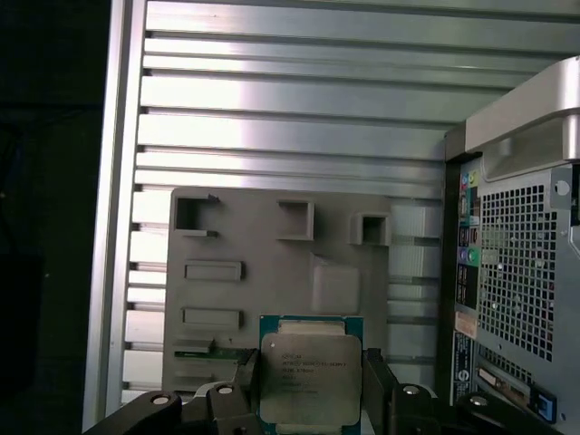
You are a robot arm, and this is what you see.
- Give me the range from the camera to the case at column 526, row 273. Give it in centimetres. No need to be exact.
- It's 24 cm away.
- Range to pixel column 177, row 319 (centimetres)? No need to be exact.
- It's about 35 cm away.
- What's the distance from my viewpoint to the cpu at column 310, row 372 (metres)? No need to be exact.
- Depth: 0.15 m.
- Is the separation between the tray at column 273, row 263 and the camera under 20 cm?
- no
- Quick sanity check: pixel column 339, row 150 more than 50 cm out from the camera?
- no
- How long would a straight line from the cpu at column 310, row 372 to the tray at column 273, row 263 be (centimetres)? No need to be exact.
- Approximately 21 cm.
